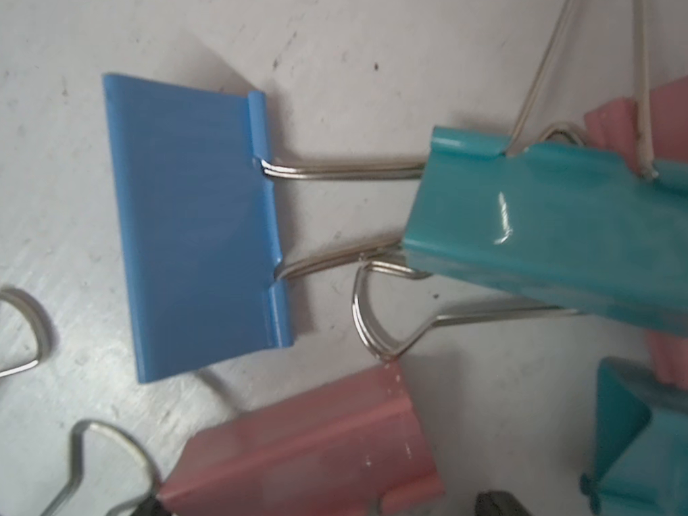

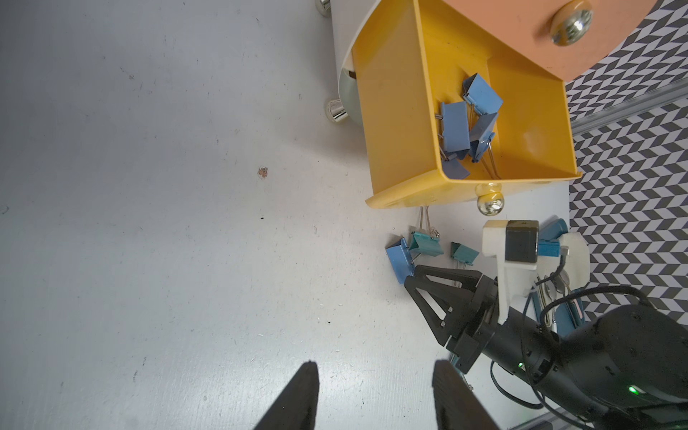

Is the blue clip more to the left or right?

Right.

